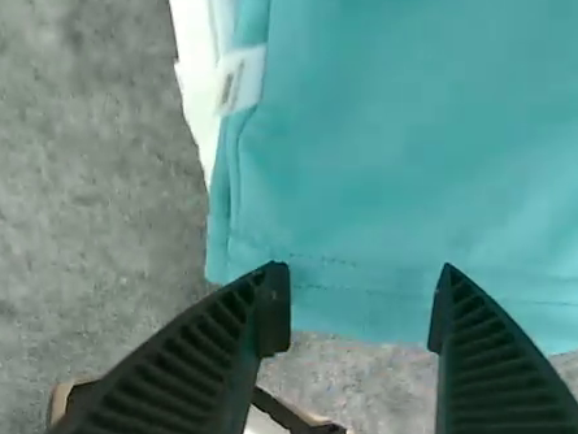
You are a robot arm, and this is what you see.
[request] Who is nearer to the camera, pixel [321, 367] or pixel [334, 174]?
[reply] When pixel [321, 367] and pixel [334, 174] are compared by distance to the camera, the closer is pixel [334, 174].
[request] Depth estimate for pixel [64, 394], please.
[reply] The camera is separated from pixel [64, 394] by 275 millimetres.
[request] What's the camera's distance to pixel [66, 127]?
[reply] Pixel [66, 127] has a depth from the camera of 222 millimetres.
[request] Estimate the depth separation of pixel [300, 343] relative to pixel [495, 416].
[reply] With pixel [495, 416] set to zero depth, pixel [300, 343] sits at 168 millimetres.
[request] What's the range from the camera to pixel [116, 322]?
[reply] Relative to the camera, pixel [116, 322] sits at a depth of 257 millimetres.
